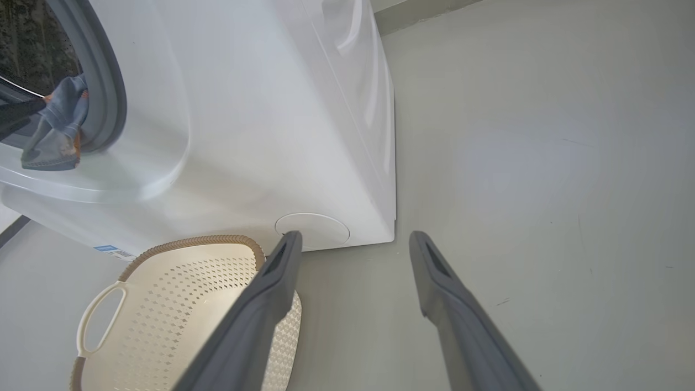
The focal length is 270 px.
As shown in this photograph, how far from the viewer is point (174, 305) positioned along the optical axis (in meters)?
0.451

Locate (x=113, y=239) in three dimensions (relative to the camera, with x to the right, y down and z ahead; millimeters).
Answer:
(-405, 77, 451)

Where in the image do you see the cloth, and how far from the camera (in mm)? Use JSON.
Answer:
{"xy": [59, 130], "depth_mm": 265}

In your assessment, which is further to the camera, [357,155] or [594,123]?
[594,123]

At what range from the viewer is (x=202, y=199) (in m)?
0.318

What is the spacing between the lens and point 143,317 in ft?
1.349

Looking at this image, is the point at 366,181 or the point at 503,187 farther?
the point at 503,187

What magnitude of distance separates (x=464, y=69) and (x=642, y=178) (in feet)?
1.171

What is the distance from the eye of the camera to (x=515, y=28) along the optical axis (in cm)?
56.1

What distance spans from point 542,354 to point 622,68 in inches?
17.83

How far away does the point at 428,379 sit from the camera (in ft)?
0.938

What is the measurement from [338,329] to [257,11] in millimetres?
351

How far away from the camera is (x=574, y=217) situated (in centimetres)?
31.7

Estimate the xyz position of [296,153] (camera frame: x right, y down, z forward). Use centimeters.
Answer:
(-4.6, -3.8, 24.6)

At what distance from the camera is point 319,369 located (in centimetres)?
33.7

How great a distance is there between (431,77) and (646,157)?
1.257 ft

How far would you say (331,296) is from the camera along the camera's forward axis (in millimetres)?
385

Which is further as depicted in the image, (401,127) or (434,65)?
(434,65)
